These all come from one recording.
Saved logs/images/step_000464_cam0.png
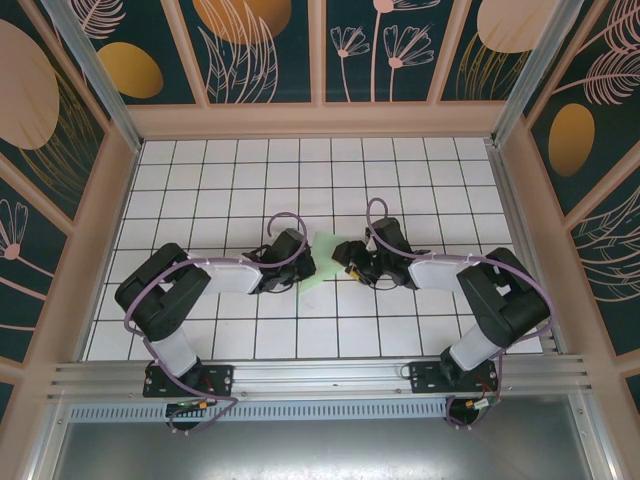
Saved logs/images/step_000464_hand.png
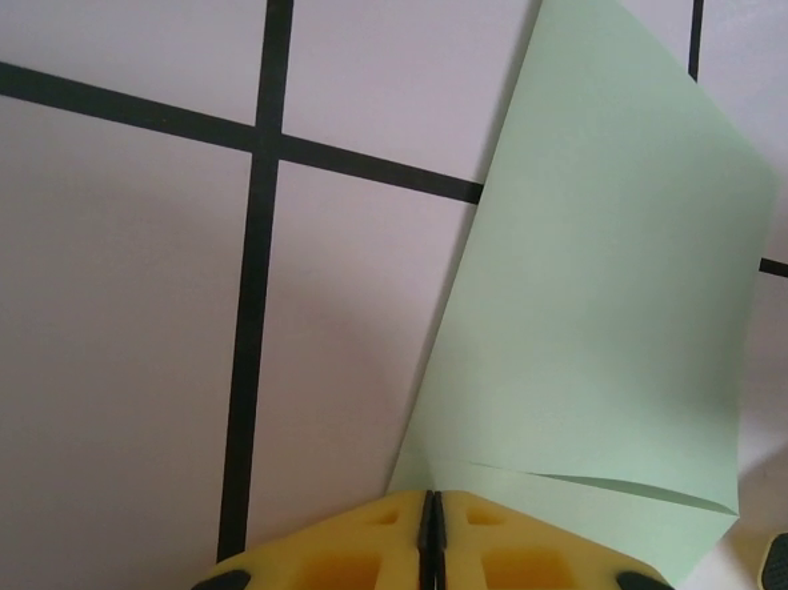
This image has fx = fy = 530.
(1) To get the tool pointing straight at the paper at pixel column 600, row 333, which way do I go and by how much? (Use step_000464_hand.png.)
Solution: 3.6 cm right; 2.0 cm up
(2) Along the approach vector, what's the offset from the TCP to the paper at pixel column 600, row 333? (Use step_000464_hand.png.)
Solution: 3.2 cm
